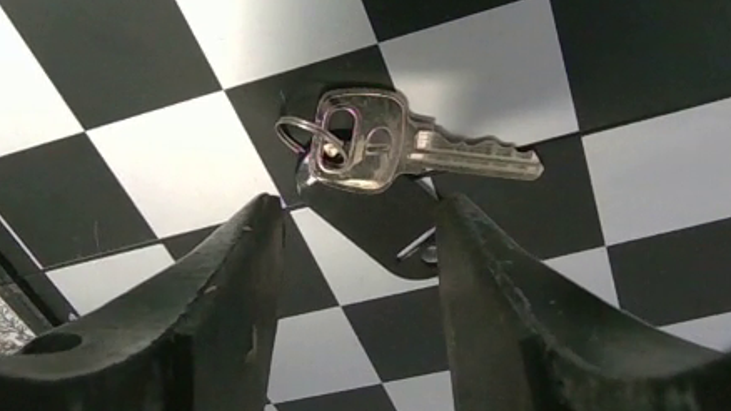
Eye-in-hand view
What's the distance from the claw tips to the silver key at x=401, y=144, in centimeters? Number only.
1.9
